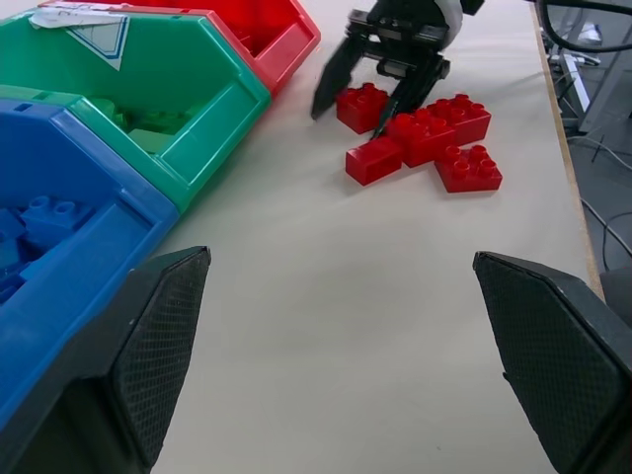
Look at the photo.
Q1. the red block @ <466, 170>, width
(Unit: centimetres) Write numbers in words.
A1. Three centimetres

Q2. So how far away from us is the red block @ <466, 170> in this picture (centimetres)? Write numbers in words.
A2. Twenty-three centimetres

